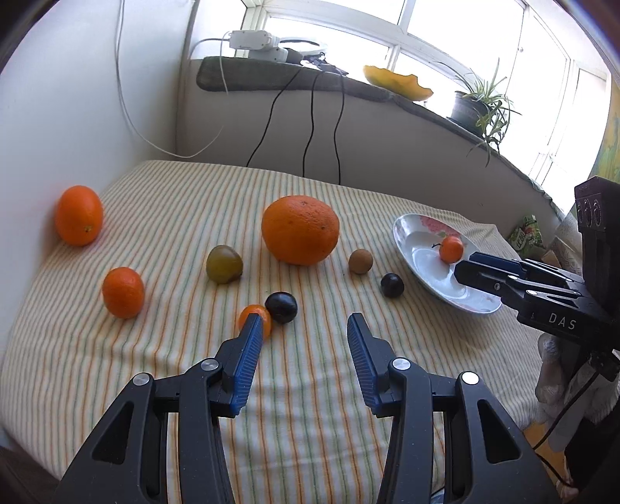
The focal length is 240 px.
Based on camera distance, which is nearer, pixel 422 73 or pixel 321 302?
pixel 321 302

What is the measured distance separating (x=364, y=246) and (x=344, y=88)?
0.36 meters

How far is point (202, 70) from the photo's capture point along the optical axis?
346 mm

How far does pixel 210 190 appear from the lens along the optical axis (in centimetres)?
29.2

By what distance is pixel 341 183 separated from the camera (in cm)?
56.1

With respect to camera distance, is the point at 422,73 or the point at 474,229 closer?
the point at 474,229

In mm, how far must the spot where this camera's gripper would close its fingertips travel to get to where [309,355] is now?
47

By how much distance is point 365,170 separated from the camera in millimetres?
535

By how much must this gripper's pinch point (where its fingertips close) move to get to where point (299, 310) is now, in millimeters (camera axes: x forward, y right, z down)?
(59, -5, 9)

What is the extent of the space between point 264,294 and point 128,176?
299 millimetres

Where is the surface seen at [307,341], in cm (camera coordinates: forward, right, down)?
(16.9, 0.2, 6.3)

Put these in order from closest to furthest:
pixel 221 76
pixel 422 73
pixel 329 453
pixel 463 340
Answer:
pixel 329 453 < pixel 463 340 < pixel 221 76 < pixel 422 73

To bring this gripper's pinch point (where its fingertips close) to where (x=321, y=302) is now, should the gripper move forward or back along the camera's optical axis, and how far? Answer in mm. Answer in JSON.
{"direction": "forward", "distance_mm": 69}

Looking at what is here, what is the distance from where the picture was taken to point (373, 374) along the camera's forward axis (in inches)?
2.68

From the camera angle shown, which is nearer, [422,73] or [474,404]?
[474,404]

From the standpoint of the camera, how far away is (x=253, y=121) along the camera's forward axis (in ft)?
1.42

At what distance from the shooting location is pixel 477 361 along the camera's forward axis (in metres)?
0.18

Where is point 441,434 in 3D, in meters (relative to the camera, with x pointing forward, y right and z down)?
(0.123, 0.107, 0.139)

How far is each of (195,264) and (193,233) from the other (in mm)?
43

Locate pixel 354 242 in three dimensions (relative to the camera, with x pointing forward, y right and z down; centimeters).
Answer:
(27.9, 5.8, -1.7)

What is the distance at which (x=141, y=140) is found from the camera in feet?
1.02

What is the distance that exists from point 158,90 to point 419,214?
1.660 feet

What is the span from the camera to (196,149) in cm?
46.3

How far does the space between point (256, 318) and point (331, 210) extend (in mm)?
137

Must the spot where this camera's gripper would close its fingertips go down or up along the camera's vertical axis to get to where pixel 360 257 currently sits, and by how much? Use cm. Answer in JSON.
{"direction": "up", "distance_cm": 3.5}

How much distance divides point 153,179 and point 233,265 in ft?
0.75

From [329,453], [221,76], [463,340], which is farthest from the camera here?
[221,76]
